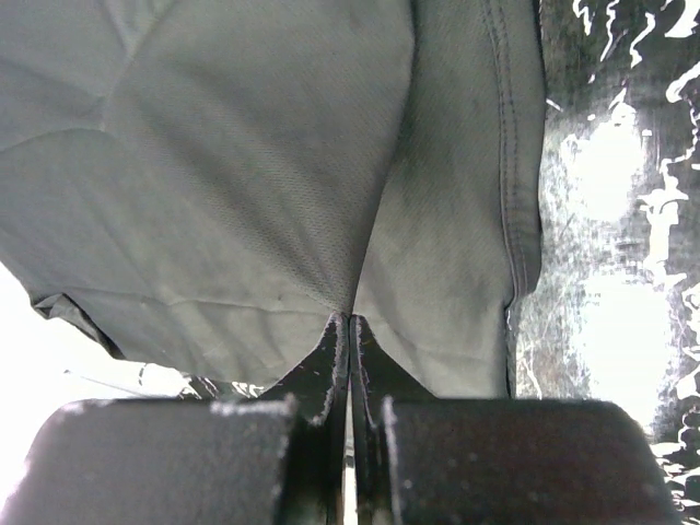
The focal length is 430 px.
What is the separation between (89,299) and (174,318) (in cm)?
13.7

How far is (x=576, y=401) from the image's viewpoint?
0.034 m

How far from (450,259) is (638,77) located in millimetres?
95

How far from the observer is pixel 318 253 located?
0.159 meters

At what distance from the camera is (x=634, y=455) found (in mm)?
31

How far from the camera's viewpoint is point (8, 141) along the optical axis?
31.5 cm

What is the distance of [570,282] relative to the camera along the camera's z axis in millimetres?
187

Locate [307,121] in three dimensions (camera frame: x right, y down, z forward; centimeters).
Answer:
(-1.8, -5.5, 16.3)

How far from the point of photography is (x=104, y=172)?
0.954 feet

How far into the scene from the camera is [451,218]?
182mm

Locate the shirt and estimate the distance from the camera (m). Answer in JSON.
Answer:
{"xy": [241, 164], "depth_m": 0.179}

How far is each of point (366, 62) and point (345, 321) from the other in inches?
3.54

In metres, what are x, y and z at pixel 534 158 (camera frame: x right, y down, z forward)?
(0.067, -0.040, 0.158)

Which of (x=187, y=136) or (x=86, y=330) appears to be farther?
(x=86, y=330)

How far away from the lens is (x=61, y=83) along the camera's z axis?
9.72 inches

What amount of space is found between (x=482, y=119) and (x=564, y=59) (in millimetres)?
31

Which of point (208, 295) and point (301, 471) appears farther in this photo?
point (208, 295)

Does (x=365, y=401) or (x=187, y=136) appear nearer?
(x=365, y=401)
